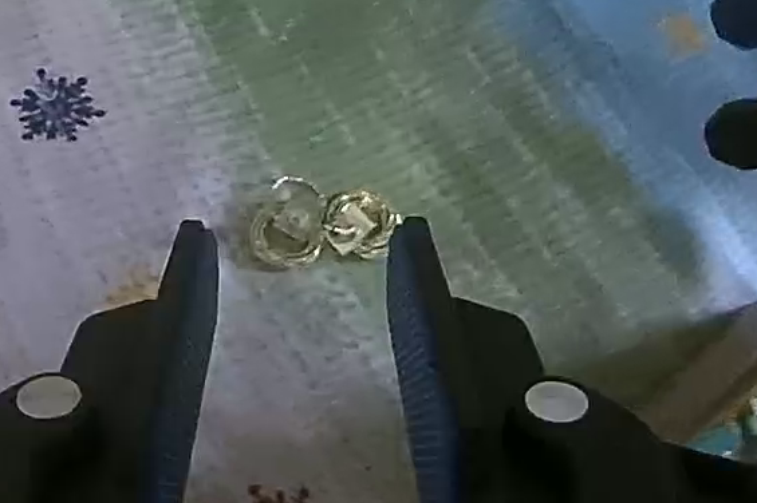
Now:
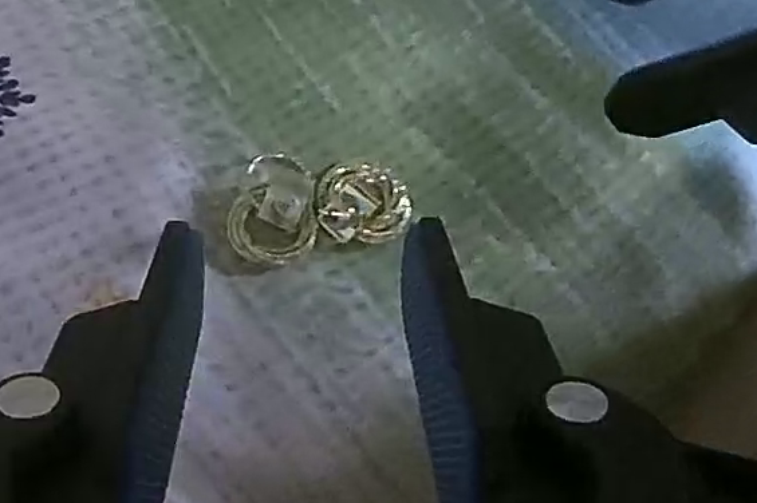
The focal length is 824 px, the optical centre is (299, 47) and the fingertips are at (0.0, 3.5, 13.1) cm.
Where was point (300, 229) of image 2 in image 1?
[309, 240]
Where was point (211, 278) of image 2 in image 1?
[226, 277]
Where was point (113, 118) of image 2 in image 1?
[163, 135]
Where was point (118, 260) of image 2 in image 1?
[156, 248]
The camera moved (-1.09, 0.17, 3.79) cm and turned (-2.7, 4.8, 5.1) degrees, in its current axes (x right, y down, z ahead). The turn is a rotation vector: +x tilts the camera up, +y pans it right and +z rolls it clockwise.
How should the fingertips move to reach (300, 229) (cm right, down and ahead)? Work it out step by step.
Same point in image 1: (309, 240)
Lens distortion: small
Corrected for the turn = (309, 240) rotated by (2.7, -4.8, -5.1) degrees = (255, 201)
Shift in x = 255 - 300 = -45 px
Pixels from centre = 255 - 299 = -44 px
Depth = (focal length · move right - pixels from centre · move ahead) / shift = (824 · (-1.09) - (-44) · 3.79) / (-45) = (-898.16 - (-166.76)) / (-45) = -731.4 / (-45) = 16.3 cm
Right of the camera = (x - centre x) · depth / focal length = (300 - 299) · 16.3 / 824 = 0.0 cm
Down from the camera = (y - centre y) · depth / focal length = (229 - 47) · 16.3 / 824 = 3.6 cm
From the fingertips = (right, down, depth) - fingertips = (0.0, 3.6, 16.3) - (0.0, 3.5, 13.1) = (0.0, 0.1, 3.2) cm
Would the fingertips close on that exact spot? no
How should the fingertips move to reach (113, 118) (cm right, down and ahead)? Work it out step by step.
Same point in image 1: (163, 135)
Lens distortion: too large to triangulate
Estimated depth ≈ 16.7 cm
Right of the camera = (x - centre x) · depth / focal length = (113 - 299) · 16.7 / 824 = -3.8 cm
Down from the camera = (y - centre y) · depth / focal length = (118 - 47) · 16.7 / 824 = 1.4 cm
From the fingertips = (right, down, depth) - fingertips = (-3.8, 1.4, 16.7) - (0.0, 3.5, 13.1) = (-3.8, -2.1, 3.6) cm
Would the fingertips close on that exact spot? no
